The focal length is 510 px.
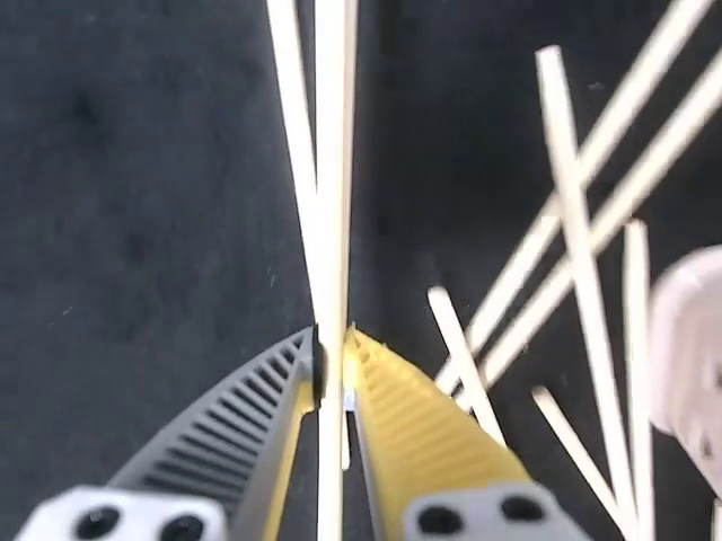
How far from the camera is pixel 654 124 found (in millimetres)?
132

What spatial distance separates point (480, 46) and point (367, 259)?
0.064 metres

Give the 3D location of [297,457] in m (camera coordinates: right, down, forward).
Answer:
(-0.019, 0.072, 0.191)

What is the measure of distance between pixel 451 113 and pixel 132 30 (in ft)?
0.262

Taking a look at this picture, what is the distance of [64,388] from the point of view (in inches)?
6.97

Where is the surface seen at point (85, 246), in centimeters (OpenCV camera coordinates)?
(-7.7, -0.5, 15.1)

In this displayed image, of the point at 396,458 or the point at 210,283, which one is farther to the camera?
the point at 210,283

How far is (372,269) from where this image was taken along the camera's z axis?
15.3cm

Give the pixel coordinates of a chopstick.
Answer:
(335, 169)

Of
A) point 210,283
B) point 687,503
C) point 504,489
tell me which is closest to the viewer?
point 504,489

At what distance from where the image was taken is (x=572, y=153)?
0.136 metres

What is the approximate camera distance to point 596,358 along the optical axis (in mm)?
168

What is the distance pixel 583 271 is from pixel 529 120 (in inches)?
1.97

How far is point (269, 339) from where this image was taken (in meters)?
0.166

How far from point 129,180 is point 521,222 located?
0.360ft

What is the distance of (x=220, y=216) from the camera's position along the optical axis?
14.6 centimetres

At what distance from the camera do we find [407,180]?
14.0 cm

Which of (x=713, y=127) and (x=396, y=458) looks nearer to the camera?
(x=396, y=458)
